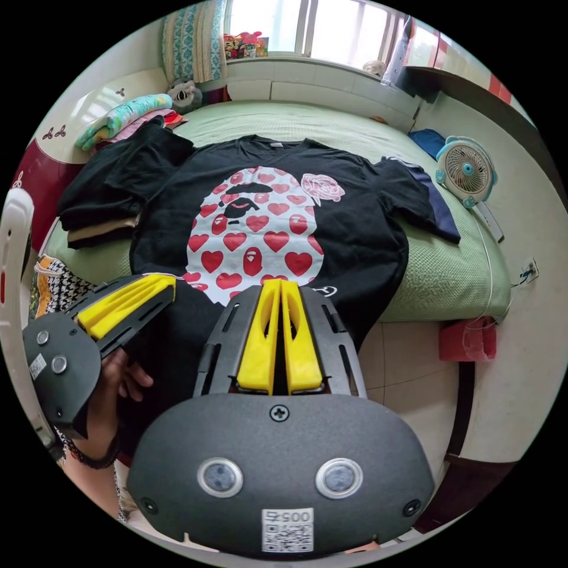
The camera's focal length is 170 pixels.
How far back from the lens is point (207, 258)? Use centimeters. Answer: The depth is 26.0 cm.
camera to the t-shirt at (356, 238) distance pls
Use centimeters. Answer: The depth is 27.0 cm.
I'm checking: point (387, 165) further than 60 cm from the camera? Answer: No
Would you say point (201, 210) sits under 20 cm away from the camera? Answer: No
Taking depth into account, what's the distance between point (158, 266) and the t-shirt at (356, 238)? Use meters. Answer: Close to 0.369 m.
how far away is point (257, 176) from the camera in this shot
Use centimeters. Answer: It's 33.3 cm away.
